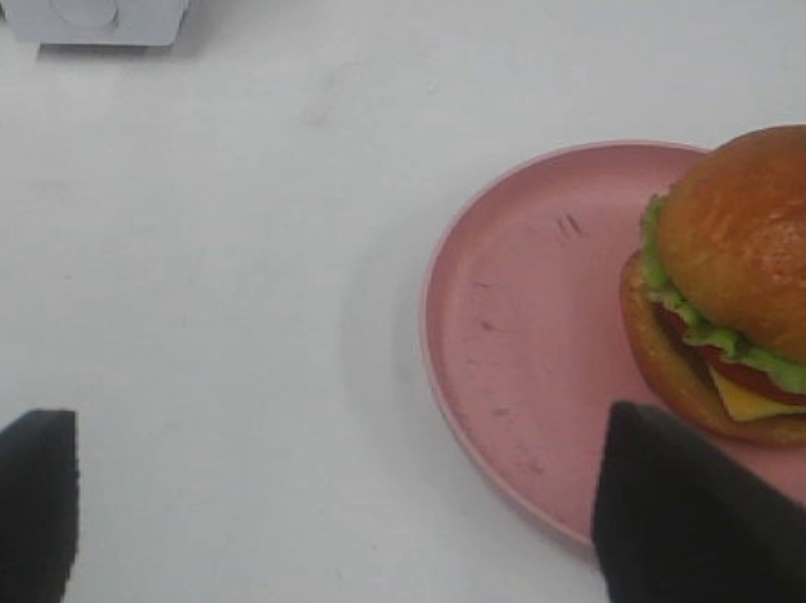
From the jaws, how far left or right is the burger at column 777, row 287?
right 14.0 cm
Say whether the arm needs to shift left or right to align with the plate at column 538, row 364.
right
What is the forward (approach-axis) distance from the jaw tips to the plate at column 538, row 364?
~23.4 cm
Say the depth of the burger at column 777, row 287.
~28.6 cm
